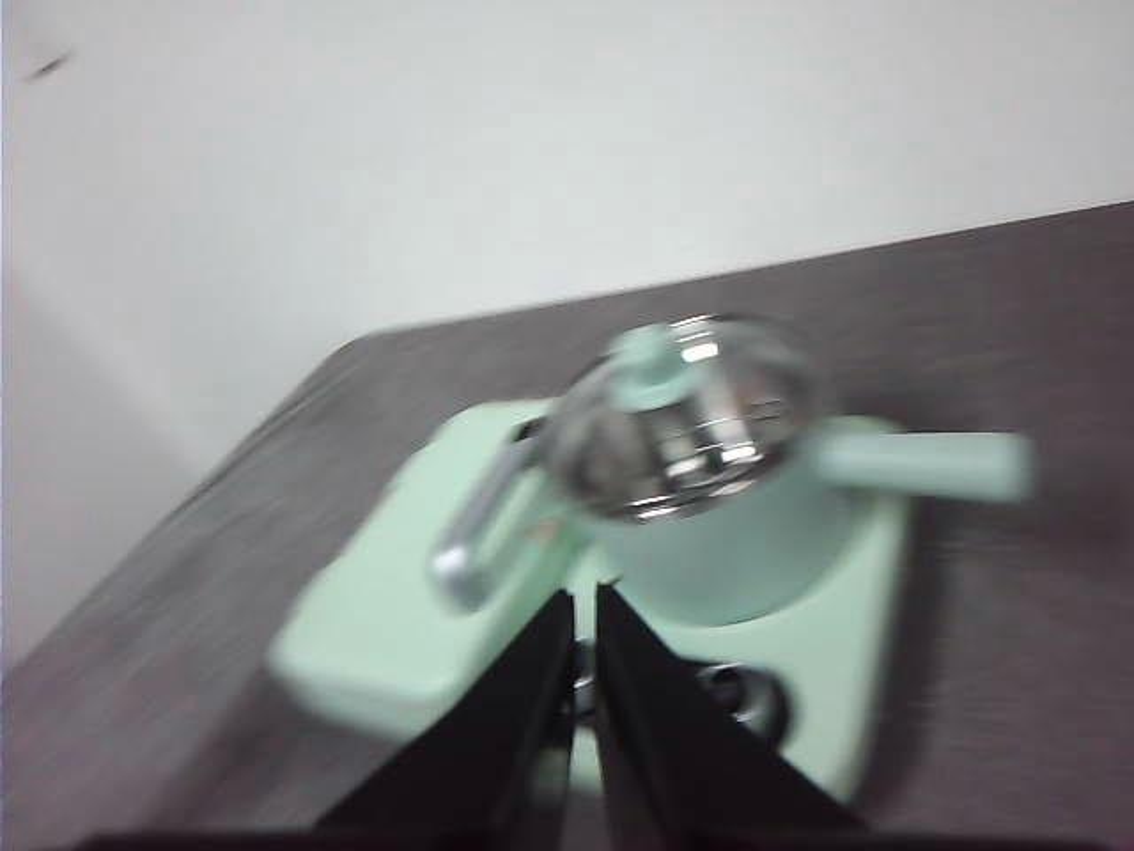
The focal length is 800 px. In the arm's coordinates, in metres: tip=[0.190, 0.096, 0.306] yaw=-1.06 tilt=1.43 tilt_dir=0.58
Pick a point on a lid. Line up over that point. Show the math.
Lid: at (695, 406)
Spot straight below the gripper: below the image
Error right in the image ≈ 0.005 m
Error up in the image ≈ 0.264 m
Image right, in the arm's axes = (cos(yaw), sin(yaw)) = (cos(-1.06), sin(-1.06)) = (0.489, -0.872)
Image up, in the arm's axes = (-sin(yaw), cos(yaw)) = (0.872, 0.489)
Move = error right × image right + error up × image up = 0.005 × (0.489, -0.872) + 0.264 × (0.872, 0.489) = (0.233, 0.125) m
New position = tip + move = (0.190, 0.096) + (0.233, 0.125) = (0.423, 0.221) m
Distance to move = √(0.233² + 0.125²) = 0.264 m
Lined up before the move (within 0.02 m)? 0.264 ≥ 0.02, so no
